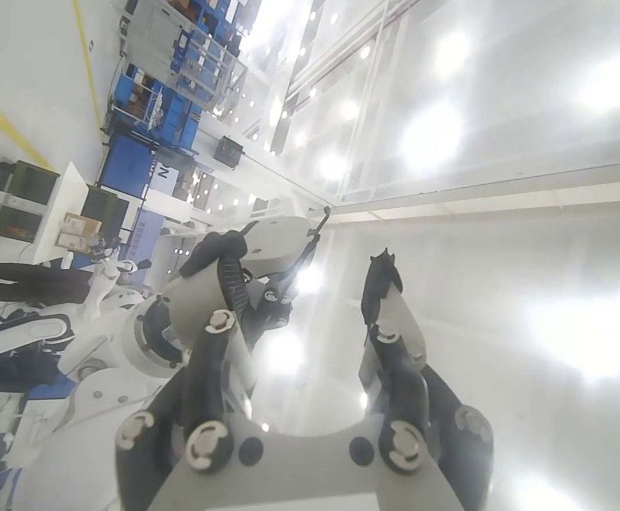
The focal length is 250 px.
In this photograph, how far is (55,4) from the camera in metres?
2.202

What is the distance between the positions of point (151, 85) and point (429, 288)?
244.07 inches

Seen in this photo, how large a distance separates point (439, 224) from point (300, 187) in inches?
123.13

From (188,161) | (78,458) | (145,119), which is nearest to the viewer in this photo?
(78,458)

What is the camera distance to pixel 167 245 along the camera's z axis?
639.4 centimetres

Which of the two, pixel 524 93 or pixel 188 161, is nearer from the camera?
pixel 524 93

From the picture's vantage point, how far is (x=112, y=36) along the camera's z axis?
3716 millimetres

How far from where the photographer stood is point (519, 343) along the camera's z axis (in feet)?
11.513

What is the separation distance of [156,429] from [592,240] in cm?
487.5

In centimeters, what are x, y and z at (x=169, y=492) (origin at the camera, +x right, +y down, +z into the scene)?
(-2.9, 4.9, 5.0)

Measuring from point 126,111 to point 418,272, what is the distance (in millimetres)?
5994

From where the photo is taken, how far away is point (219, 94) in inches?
209.86

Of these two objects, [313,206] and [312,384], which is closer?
[312,384]

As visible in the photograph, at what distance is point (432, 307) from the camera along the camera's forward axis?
4342mm

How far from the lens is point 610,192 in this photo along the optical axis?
310.9cm

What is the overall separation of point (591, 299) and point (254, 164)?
20.882ft

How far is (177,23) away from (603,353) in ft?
25.084

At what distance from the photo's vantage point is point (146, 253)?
576.8cm

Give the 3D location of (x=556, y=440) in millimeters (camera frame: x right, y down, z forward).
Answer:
(3141, 2360, 3082)

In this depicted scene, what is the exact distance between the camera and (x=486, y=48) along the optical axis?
4.071 metres

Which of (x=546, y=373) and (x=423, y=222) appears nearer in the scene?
(x=546, y=373)

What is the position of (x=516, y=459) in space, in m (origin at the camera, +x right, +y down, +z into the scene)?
(2.824, 2.792, 3.301)

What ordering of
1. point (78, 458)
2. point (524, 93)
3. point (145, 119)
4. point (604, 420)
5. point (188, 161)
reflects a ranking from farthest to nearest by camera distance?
point (188, 161), point (145, 119), point (524, 93), point (604, 420), point (78, 458)
